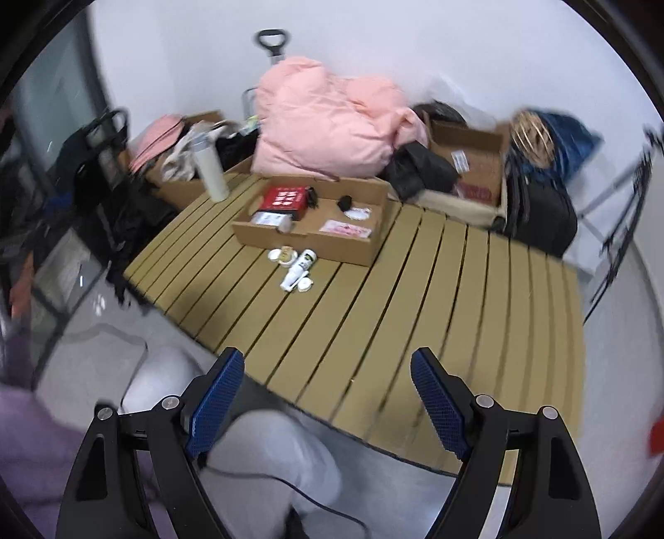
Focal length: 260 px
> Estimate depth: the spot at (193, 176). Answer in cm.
90.2 centimetres
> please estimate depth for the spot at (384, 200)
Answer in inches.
21.4 inches
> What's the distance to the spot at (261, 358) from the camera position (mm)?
402 millimetres
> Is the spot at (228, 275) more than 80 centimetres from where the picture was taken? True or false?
false
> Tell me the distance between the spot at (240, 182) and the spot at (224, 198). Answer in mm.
100 millimetres
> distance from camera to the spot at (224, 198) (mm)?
721 millimetres
